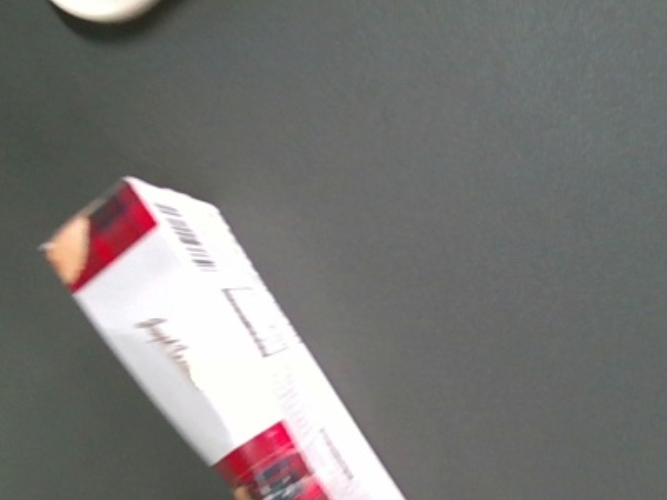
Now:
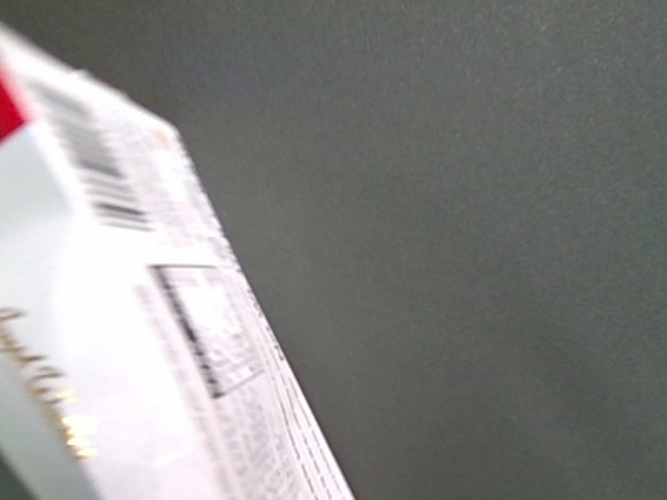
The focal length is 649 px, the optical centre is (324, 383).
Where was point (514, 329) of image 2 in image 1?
[442, 343]
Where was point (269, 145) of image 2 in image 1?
[305, 227]
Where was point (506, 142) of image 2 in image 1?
[441, 236]
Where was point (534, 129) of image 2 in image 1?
[457, 230]
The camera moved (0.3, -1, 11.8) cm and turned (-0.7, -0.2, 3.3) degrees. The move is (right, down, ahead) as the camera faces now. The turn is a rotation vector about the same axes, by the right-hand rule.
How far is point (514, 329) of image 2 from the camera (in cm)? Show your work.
Match in image 1: (442, 343)
Lens distortion: small
Without the rotation = (442, 343) rotated by (0.7, 0.2, -3.3) degrees = (442, 328)
Shift in x = 442 - 514 = -72 px
Pixels from centre = 442 - 324 = 118 px
Depth = (focal length × move right - pixels from centre × move ahead) / shift = (649 × 0.3 - 118 × 11.8) / (-72) = (194.7 - 1392.4) / (-72) = -1197.7 / (-72) = 16.6 cm
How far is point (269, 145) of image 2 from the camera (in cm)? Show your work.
Match in image 1: (305, 227)
Lens distortion: small
Without the rotation = (305, 227) rotated by (0.7, 0.2, -3.3) degrees = (298, 220)
Shift in y = 220 - 145 = 75 px
Pixels from centre = 220 - 383 = -163 px
Depth = (focal length × move down - pixels from centre × move ahead) / shift = (649 × (-1) - (-163) × 11.8) / 75 = (-649 - (-1923.4)) / 75 = 1274.4 / 75 = 17.0 cm
